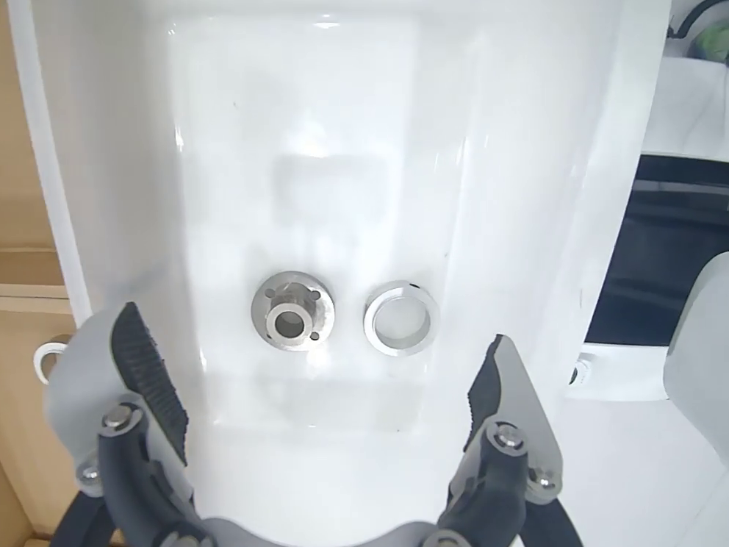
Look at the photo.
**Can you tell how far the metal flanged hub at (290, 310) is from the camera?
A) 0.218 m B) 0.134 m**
A) 0.218 m

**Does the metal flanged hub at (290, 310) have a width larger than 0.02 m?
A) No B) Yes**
B) Yes

